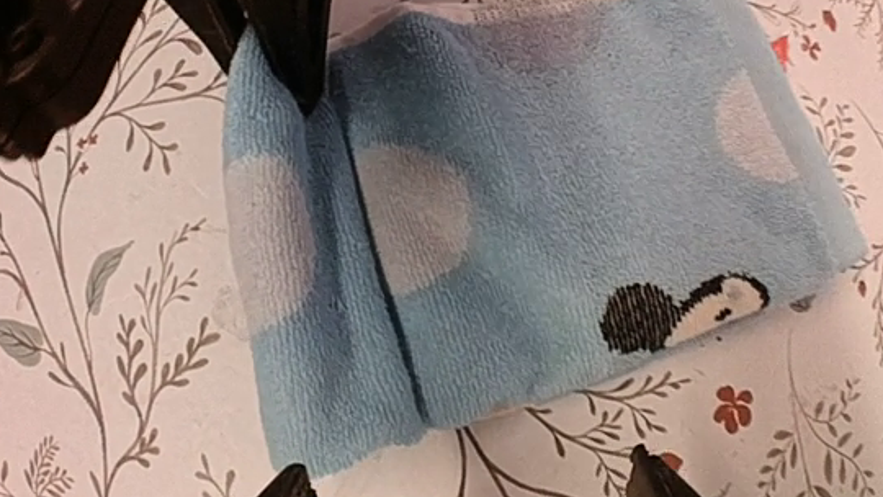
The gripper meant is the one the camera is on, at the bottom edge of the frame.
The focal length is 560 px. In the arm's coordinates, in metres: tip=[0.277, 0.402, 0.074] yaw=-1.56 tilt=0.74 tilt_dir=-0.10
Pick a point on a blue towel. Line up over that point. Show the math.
Blue towel: pixel (533, 195)
Going straight down, the gripper lands at: (451, 443)
Gap right in the picture ≈ 0.024 m
Gap up in the picture ≈ 0.071 m
Picture right, in the arm's axes = (cos(yaw), sin(yaw)) = (cos(-1.56), sin(-1.56)) = (0.011, -1.000)
Picture up, in the arm's axes = (-sin(yaw), cos(yaw)) = (1.000, 0.011)
Move = gap right · picture right + gap up · picture up = 0.024 · (0.011, -1.000) + 0.071 · (1.000, 0.011) = (0.071, -0.023) m
Goal = tip + move = (0.277, 0.402) + (0.071, -0.023) = (0.348, 0.379) m
Length of the move = √(0.071² + (-0.023)²) = 0.075 m
Lined up before the move (within 0.02 m)? 0.075 ≥ 0.02, so no
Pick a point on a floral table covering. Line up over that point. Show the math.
Floral table covering: pixel (105, 448)
Going straight down, the gripper lands at: (451, 443)
Gap right in the picture ≈ -0.114 m
Gap up in the picture ≈ -0.010 m
Picture right, in the arm's axes = (cos(yaw), sin(yaw)) = (cos(-1.56), sin(-1.56)) = (0.011, -1.000)
Picture up, in the arm's axes = (-sin(yaw), cos(yaw)) = (1.000, 0.011)
Move = gap right · picture right + gap up · picture up = -0.114 · (0.011, -1.000) + (-0.010) · (1.000, 0.011) = (-0.011, 0.114) m
Goal = tip + move = (0.277, 0.402) + (-0.011, 0.114) = (0.266, 0.516) m
Length of the move = √((-0.011)² + 0.114²) = 0.115 m
Lined up before the move (within 0.02 m)? 0.115 ≥ 0.02, so no
